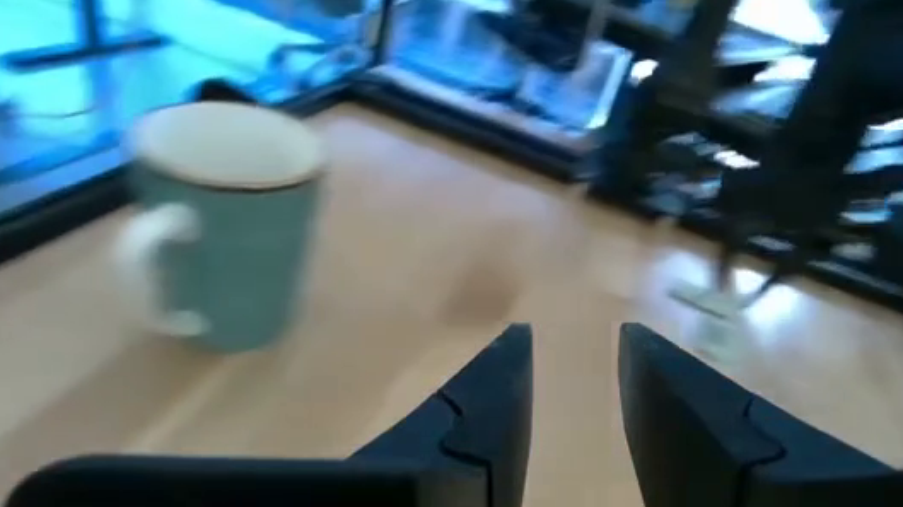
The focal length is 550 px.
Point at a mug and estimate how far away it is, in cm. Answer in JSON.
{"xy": [231, 161], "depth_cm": 27.1}
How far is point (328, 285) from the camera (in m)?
0.40
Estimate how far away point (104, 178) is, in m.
0.40
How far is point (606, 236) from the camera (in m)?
0.59
